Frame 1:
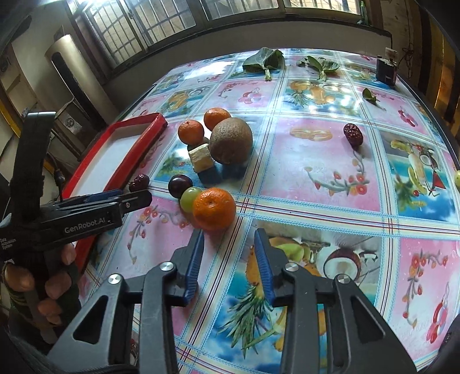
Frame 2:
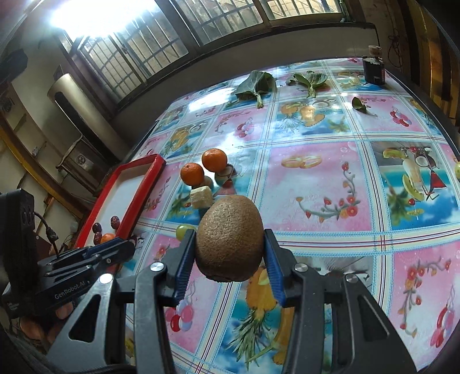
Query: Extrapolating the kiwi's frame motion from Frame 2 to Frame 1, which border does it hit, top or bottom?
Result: top
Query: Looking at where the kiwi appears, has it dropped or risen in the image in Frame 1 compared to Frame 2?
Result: risen
